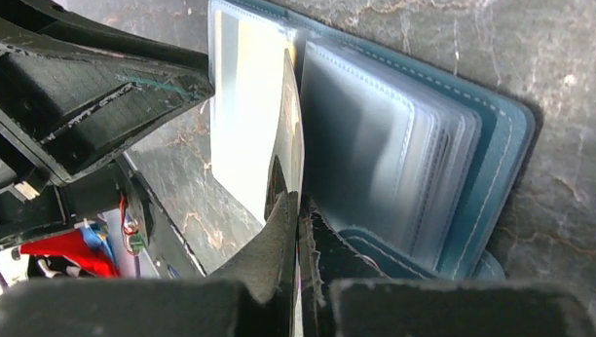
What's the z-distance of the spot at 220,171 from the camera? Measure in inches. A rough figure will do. Roughly 9 inches from the viewpoint.
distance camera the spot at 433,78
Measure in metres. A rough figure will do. 0.11 metres or so.
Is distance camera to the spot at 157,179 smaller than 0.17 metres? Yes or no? No.
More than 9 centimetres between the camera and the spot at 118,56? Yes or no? Yes.
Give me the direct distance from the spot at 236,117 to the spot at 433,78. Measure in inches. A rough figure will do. roughly 4 inches
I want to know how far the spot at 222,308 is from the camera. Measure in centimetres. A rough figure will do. 3 centimetres.
